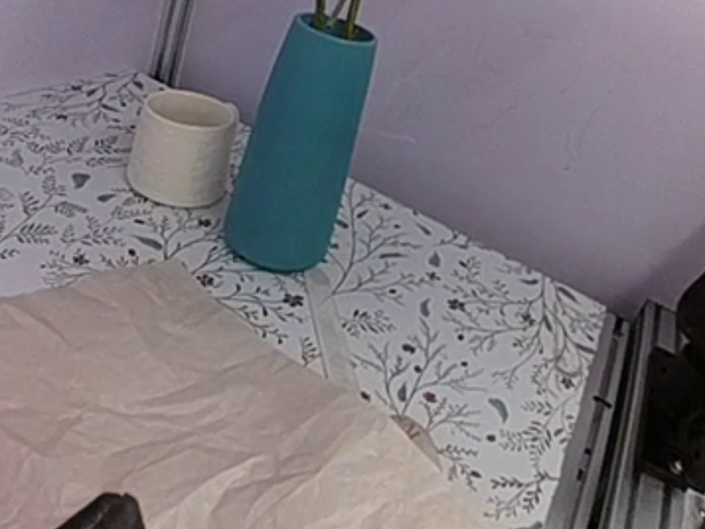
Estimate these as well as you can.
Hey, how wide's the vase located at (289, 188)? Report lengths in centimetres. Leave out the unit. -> 8.5
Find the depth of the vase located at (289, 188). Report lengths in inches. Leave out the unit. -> 21.4
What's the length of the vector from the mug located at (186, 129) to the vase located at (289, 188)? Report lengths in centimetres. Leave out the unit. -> 12.2
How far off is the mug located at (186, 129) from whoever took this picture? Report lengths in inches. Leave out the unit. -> 22.8
